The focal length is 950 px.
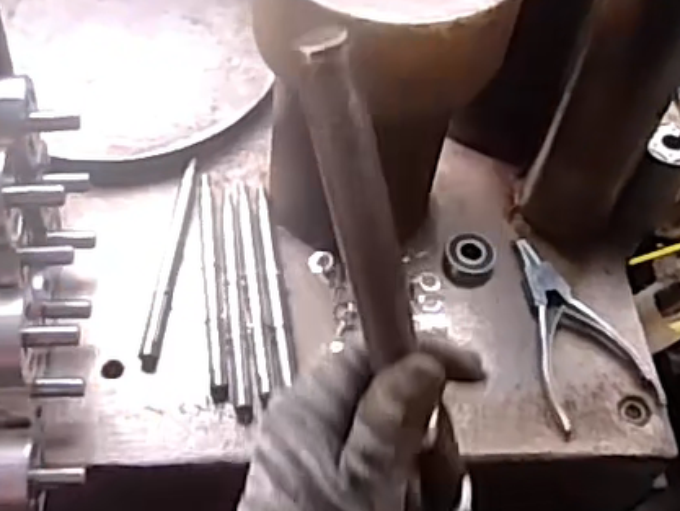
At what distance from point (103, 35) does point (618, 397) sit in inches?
18.05

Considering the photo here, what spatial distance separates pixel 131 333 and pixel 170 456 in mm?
90

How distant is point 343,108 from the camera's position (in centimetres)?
31.7

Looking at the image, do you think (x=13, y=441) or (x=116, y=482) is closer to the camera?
(x=13, y=441)

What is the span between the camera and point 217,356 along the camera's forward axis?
0.59 meters

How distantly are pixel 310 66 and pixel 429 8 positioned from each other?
0.18 m

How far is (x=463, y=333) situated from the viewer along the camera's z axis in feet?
2.04

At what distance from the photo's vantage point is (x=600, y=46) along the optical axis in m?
0.56

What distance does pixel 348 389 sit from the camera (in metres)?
0.38

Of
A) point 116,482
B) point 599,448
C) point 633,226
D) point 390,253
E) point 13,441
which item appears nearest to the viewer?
point 390,253

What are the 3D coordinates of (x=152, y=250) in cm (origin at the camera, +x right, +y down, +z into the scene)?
(-12.6, -0.3, 62.8)

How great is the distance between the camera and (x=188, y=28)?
745 millimetres

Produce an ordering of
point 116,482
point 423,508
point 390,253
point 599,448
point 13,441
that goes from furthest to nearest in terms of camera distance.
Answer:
point 116,482 > point 599,448 > point 13,441 > point 423,508 > point 390,253

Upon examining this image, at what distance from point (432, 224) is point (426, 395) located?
0.30 m

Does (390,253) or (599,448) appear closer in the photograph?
(390,253)

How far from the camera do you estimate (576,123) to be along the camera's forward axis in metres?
0.60

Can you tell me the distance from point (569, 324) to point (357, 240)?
313mm

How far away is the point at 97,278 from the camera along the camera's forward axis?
625 mm

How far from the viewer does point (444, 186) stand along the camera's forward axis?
2.253ft

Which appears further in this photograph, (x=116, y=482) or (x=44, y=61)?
(x=116, y=482)

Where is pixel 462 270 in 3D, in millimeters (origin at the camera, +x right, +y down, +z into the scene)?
(82, 10, 643)

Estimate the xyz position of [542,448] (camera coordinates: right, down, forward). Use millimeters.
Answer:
(120, 115, 577)

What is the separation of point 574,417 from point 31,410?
325 millimetres
